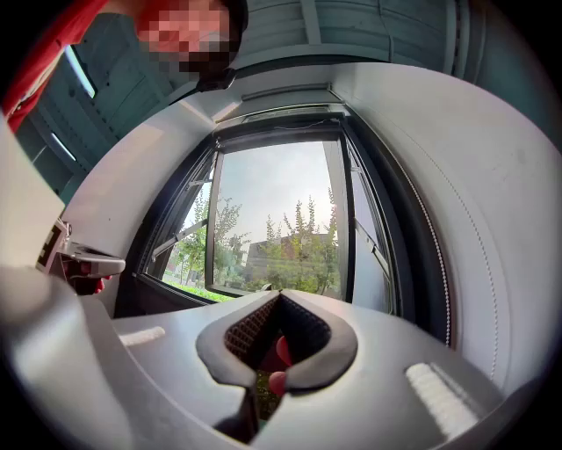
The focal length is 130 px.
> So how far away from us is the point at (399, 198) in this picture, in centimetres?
From the lens, the point at (399, 198) is about 23.4 cm away.
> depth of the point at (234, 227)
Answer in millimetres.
Seen from the camera, the point at (234, 227) lies at a depth of 652 mm.
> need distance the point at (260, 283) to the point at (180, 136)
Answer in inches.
Taking depth into account, the point at (260, 283) and the point at (180, 136) are 30.1 in apart.
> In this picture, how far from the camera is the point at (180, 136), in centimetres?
The z-distance from the camera to the point at (180, 136) is 45.1 cm.
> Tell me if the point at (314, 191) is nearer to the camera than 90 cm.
yes
